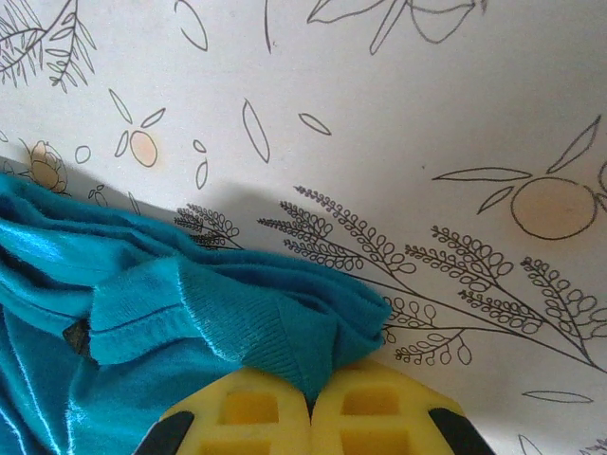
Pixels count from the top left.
> How far is the t-shirt at pixel 191,303 located from the spot at 195,282? Give it in centimeters.
0.4 centimeters
> The spot at 267,369 from the spot at 386,404, distance? Give it in centimeters.
2.4 centimeters
> Calculate the distance from the spot at 323,125 to the spot at 153,228. Give it in centimeters.
5.8 centimeters
> Estimate the camera's range to the t-shirt at pixel 191,303. Give it in centimeters.
7.6 centimeters
> Is the spot at 195,282 more than 18 centimeters from where the picture was taken?
no
